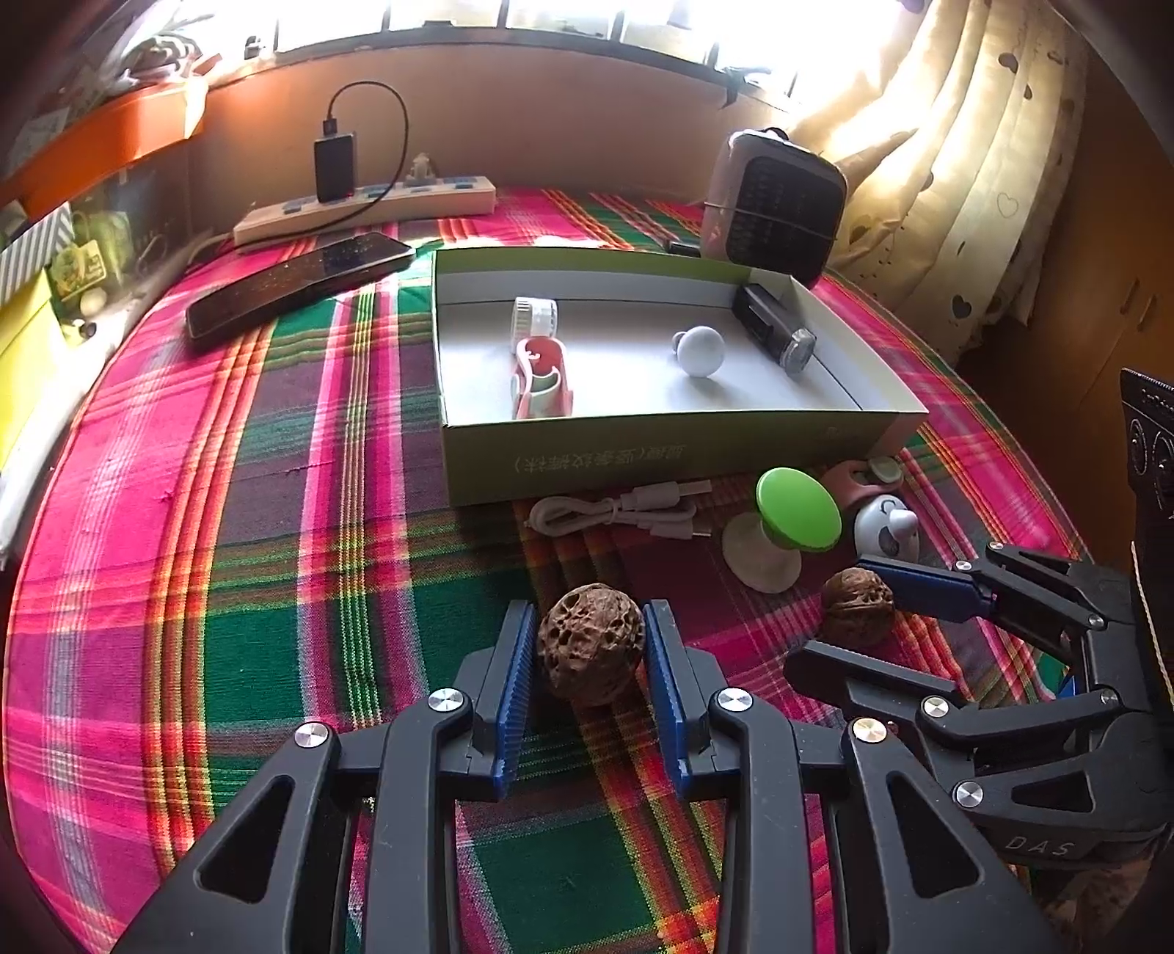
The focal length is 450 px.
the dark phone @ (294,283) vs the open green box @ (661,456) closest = the open green box
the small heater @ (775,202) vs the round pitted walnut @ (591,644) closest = the round pitted walnut
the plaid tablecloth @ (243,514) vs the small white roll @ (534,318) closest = the plaid tablecloth
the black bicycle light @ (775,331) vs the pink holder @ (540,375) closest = the pink holder
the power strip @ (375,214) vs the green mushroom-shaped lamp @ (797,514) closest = the green mushroom-shaped lamp
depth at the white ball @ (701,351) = 0.206m
